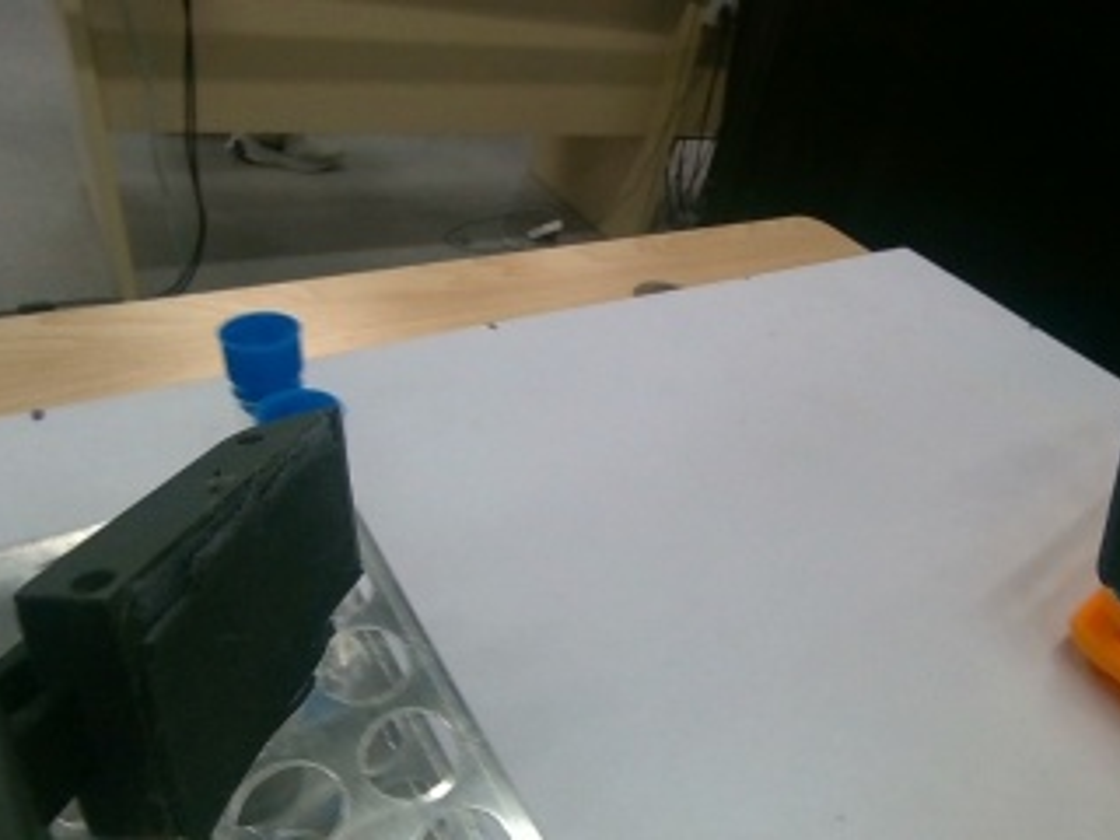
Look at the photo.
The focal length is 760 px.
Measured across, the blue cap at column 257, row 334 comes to 1.5 cm.
